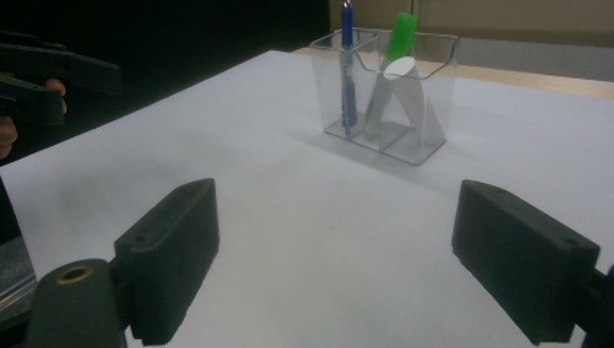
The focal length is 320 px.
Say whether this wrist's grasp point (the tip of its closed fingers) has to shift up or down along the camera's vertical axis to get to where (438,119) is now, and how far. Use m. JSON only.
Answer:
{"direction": "up", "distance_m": 0.056}

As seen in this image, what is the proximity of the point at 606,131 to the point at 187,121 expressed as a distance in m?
0.487

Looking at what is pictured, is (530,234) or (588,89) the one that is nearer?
(530,234)

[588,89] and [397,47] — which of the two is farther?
[588,89]

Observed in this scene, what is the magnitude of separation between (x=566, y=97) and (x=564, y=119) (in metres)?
0.053

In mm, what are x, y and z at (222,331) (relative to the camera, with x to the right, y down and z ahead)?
(-54, 100, 200)

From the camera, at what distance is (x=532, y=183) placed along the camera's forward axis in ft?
0.851

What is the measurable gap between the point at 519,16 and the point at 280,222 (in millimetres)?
1653

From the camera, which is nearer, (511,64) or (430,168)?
(430,168)

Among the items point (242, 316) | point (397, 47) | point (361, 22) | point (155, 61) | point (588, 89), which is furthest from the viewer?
point (361, 22)

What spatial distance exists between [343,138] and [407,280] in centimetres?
18.3

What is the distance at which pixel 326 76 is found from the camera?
32.0cm

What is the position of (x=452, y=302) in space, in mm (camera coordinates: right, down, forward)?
(90, 79, 193)

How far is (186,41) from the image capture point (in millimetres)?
1006

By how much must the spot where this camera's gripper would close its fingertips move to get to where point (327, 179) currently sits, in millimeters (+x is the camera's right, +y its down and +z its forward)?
(12, -2, 192)

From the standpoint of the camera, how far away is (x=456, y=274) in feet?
0.677

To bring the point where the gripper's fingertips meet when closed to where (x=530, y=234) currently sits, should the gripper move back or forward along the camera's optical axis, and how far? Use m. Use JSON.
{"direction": "back", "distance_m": 0.045}

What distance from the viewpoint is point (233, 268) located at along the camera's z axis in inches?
9.34

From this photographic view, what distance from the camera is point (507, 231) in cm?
7.4

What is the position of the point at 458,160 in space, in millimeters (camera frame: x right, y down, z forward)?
(143, -13, 297)

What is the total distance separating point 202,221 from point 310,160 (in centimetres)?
25.7

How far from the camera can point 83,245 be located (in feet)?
0.924

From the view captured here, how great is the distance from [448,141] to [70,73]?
353mm

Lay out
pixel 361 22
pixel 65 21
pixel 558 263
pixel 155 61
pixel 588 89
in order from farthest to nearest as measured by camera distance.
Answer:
pixel 361 22 → pixel 155 61 → pixel 65 21 → pixel 588 89 → pixel 558 263

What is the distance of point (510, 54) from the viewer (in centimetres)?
198.9

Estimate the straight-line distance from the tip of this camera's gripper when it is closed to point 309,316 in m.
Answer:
0.121

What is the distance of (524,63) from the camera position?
1.964 meters
